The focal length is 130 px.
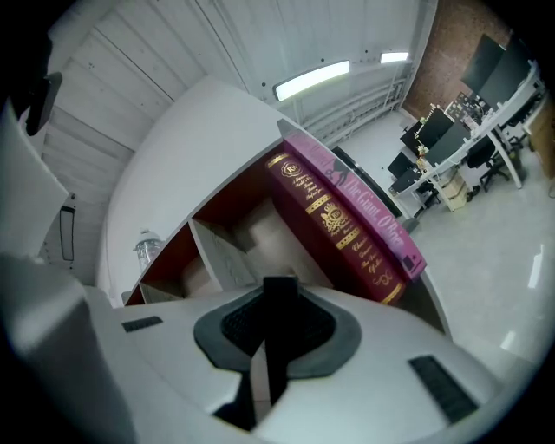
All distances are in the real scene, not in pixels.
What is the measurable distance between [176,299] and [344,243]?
514mm

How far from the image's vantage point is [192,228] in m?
0.217

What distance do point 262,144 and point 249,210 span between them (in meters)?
0.220

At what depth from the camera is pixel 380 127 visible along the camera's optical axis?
8.980ft

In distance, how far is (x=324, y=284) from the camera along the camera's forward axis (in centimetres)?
26.5

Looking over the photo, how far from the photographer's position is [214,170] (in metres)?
0.410

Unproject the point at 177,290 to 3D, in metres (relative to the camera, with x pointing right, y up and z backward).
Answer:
(-0.353, -0.242, -0.352)

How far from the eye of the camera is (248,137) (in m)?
0.400

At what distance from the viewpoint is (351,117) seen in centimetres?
250.2

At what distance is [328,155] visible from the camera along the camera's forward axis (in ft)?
0.487

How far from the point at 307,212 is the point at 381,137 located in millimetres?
4389

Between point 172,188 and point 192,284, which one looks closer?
point 192,284

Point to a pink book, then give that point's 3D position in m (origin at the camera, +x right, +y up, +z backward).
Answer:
[372,208], at (0.100, 0.012, -0.124)

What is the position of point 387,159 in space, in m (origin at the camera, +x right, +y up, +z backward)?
(2.730, 1.550, -2.604)

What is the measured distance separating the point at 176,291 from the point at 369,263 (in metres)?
0.538

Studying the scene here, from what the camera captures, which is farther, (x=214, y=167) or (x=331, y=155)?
(x=214, y=167)

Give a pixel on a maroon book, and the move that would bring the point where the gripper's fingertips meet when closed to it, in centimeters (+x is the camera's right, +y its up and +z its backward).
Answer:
(334,226), offset (6.4, 4.6, -2.4)

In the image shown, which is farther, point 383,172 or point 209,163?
point 383,172

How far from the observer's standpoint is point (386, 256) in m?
0.114
